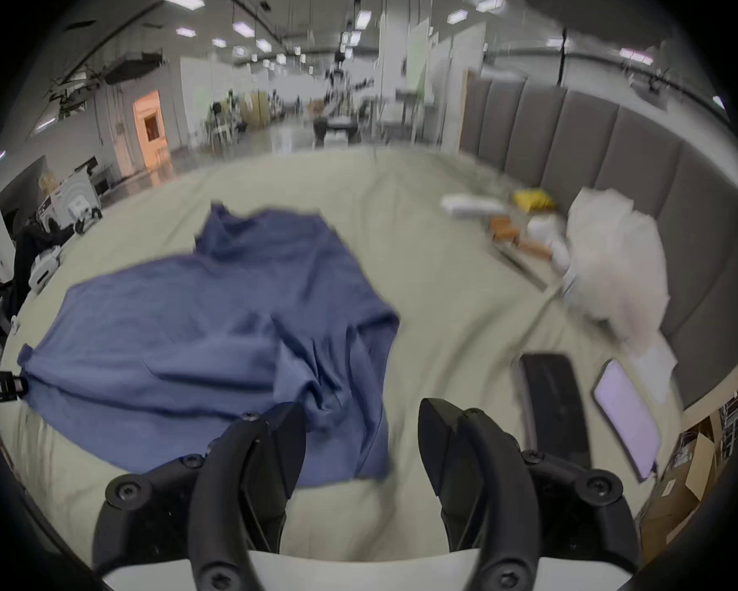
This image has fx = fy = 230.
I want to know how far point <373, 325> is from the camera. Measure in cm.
21.9 cm.
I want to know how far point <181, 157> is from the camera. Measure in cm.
374.9 cm.
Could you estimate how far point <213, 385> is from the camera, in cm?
16.3 cm.
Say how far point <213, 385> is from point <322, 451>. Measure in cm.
10.8 cm.
